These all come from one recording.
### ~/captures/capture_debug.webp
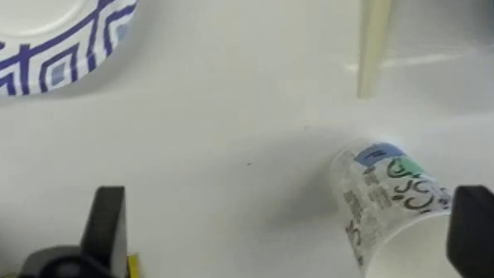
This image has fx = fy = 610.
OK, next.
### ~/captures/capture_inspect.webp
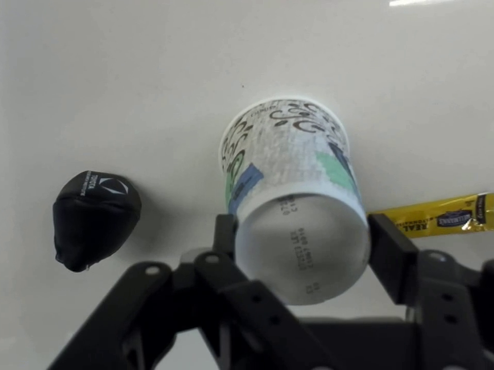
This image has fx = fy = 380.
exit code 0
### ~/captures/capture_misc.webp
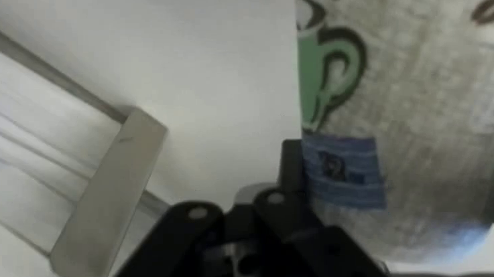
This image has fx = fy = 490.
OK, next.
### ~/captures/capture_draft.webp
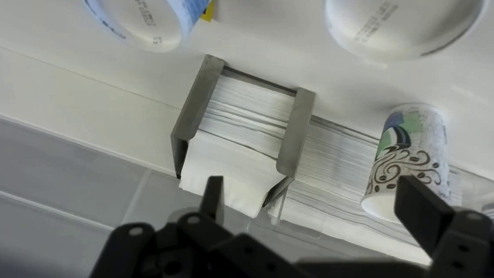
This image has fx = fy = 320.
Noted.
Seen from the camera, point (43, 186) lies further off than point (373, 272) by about 38cm.
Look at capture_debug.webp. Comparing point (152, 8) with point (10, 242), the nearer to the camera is point (152, 8).
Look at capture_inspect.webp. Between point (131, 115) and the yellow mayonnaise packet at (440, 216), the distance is 23cm.
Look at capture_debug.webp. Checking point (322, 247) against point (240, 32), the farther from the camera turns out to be point (322, 247).
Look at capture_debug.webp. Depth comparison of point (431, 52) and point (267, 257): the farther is point (267, 257).
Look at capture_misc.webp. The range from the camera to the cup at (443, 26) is 9cm.
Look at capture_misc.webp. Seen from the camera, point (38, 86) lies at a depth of 26cm.
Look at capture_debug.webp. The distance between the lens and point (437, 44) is 44cm.
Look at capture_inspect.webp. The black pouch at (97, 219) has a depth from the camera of 23cm.
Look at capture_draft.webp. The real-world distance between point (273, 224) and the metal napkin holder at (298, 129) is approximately 19cm.
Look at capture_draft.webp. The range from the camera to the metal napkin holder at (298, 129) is 36cm.
